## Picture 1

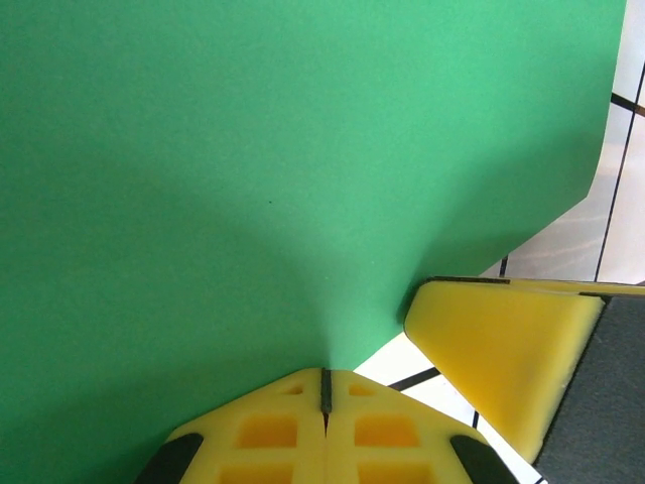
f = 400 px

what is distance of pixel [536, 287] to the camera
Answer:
9.0 centimeters
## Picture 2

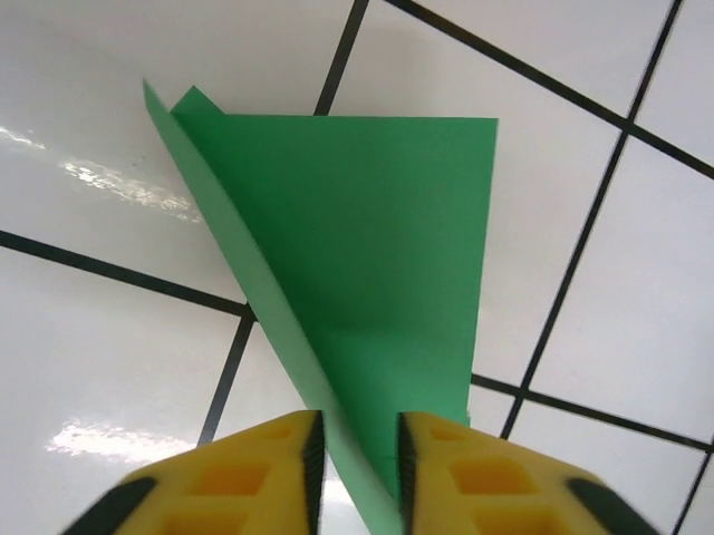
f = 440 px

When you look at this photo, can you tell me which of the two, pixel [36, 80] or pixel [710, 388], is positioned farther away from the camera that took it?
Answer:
pixel [710, 388]
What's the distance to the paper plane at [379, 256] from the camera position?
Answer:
13.2 centimeters
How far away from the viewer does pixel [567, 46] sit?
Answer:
14.1 centimeters
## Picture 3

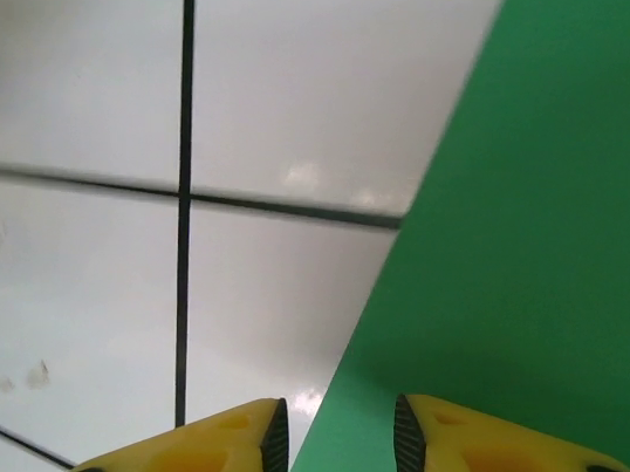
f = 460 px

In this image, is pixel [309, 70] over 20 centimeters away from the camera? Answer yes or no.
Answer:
no
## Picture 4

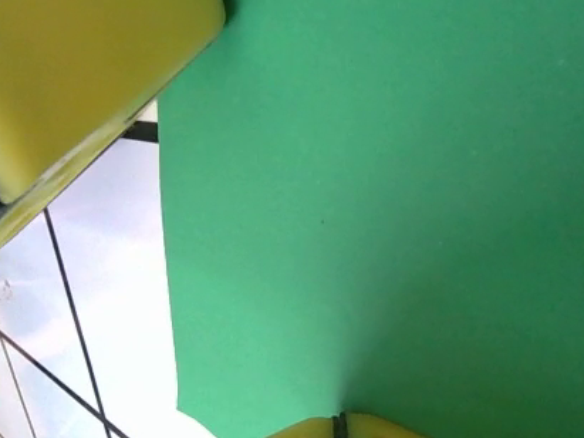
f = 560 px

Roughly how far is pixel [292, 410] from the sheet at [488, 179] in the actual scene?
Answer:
6.2 centimeters
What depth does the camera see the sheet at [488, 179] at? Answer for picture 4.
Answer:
6.2 centimeters
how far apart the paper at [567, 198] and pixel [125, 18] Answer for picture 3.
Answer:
12.0 centimeters
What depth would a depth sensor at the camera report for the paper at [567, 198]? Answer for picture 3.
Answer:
8.4 centimeters
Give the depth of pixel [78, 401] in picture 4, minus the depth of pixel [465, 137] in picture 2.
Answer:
6.8 centimeters
